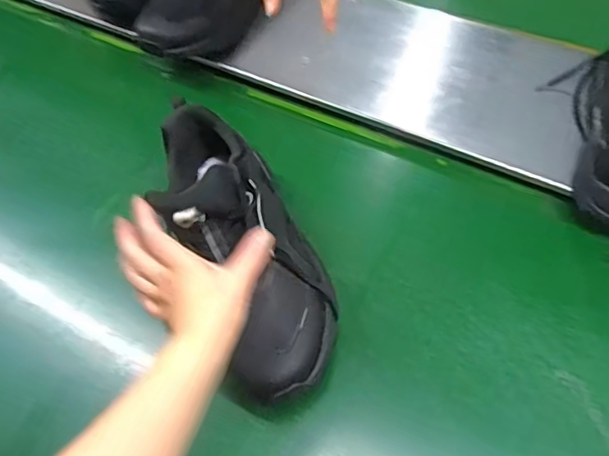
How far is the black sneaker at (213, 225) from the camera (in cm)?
51.7
